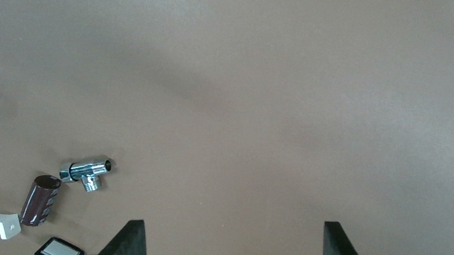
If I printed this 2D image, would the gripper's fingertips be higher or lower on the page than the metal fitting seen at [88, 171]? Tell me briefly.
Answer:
The gripper's fingertips are lower in the 2D image.
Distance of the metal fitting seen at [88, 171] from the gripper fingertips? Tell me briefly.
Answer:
The distance from the fingertips to the metal fitting seen at [88, 171] is 28.7 centimeters.
